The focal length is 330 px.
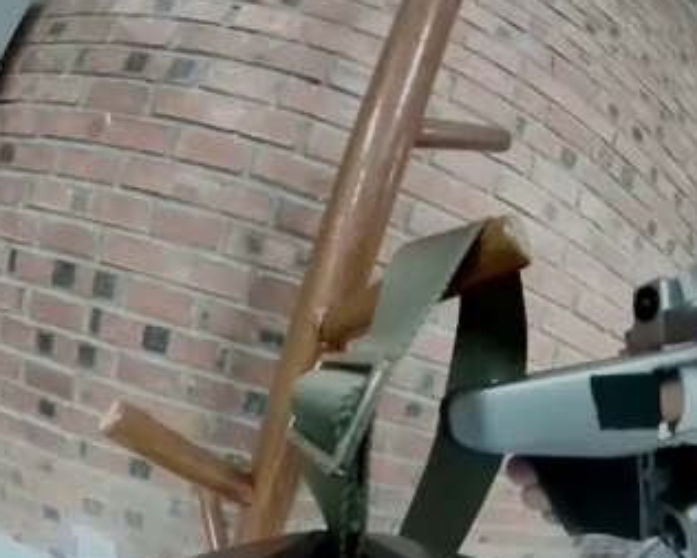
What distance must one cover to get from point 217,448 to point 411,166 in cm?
55.5

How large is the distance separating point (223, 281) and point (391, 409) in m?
0.343

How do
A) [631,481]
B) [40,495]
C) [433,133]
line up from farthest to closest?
[40,495], [433,133], [631,481]

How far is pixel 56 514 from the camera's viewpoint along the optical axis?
0.416 meters

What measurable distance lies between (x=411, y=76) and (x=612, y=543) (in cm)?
120.1

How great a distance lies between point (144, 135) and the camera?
0.468 m

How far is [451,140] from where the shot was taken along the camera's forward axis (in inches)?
7.69

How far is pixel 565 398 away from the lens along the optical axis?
3.53 inches

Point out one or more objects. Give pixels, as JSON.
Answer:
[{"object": "olive-grey bag strap", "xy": [411, 283]}]

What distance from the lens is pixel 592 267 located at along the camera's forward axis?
58.6 cm

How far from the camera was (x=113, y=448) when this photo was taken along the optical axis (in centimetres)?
44.7

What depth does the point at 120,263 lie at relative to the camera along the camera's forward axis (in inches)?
18.08

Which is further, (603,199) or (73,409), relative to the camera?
(603,199)

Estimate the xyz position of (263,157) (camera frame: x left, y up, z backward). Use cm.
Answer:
(12.3, 18.3, -49.5)

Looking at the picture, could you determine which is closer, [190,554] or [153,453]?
[153,453]

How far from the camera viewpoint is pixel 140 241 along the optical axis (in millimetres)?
465

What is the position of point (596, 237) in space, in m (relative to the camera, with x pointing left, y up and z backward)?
(-0.480, 0.106, -0.588)

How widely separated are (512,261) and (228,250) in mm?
442
